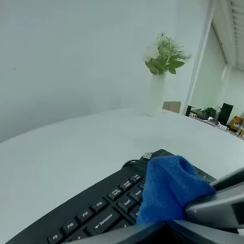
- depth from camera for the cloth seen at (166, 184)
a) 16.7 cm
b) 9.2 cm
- b
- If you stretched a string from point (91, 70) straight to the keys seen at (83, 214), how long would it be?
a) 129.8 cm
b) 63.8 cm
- b
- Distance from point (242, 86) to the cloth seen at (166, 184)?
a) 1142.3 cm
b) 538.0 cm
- b
